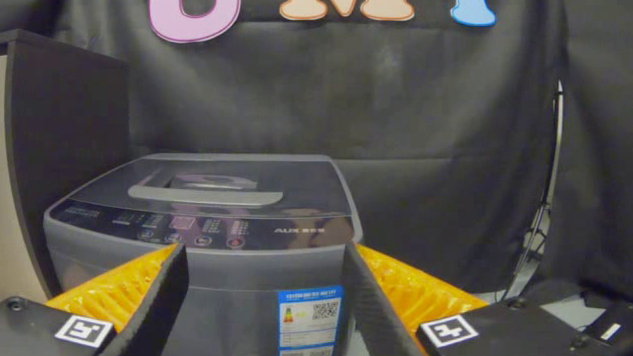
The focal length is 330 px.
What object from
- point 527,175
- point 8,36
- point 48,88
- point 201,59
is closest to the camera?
point 8,36

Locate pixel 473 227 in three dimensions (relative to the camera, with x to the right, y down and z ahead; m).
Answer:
(0.436, 0.173, 0.831)

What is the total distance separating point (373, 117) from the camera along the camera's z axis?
2.402 feet

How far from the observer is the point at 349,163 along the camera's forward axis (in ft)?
2.500

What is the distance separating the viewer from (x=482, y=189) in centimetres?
79.8

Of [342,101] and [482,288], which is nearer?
[342,101]

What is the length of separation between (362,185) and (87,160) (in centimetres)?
58.9

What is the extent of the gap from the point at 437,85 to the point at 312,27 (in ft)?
1.102

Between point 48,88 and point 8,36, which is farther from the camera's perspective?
point 48,88

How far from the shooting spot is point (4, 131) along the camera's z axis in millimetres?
216

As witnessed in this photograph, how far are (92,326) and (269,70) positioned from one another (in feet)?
2.315

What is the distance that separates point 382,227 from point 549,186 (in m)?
0.543

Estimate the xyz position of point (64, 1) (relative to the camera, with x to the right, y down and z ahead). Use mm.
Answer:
(-740, -566, 605)

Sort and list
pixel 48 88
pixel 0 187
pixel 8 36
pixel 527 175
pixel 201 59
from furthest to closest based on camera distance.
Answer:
1. pixel 527 175
2. pixel 201 59
3. pixel 48 88
4. pixel 0 187
5. pixel 8 36

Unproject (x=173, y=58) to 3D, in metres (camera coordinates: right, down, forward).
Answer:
(-0.341, -0.322, 0.677)

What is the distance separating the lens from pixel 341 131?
74.0 cm

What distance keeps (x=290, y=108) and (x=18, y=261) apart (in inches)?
24.83

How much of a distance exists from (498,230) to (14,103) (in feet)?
3.527

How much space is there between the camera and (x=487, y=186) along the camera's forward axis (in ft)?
2.612

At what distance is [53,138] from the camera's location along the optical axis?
29.8 centimetres

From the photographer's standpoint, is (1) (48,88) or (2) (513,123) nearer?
(1) (48,88)

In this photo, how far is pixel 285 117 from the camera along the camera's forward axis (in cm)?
72.5

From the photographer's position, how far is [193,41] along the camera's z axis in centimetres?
66.5
